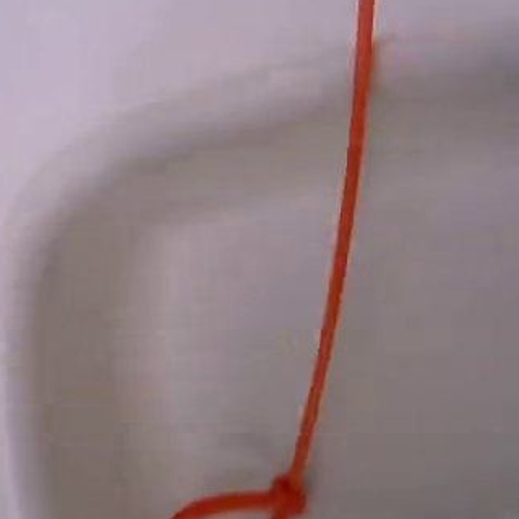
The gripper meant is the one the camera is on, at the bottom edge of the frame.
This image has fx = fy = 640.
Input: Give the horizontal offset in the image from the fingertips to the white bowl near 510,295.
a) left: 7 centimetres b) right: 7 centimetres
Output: b
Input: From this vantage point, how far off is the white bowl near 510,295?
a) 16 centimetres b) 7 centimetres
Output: a
